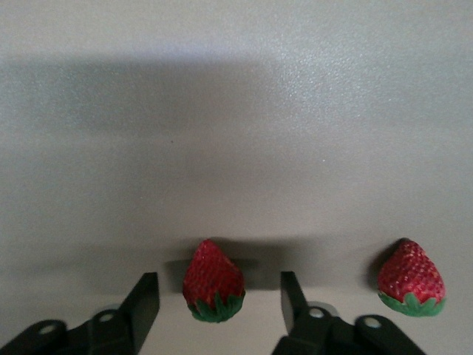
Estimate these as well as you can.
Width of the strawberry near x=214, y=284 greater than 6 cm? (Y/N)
N.
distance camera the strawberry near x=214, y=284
13.5 cm.
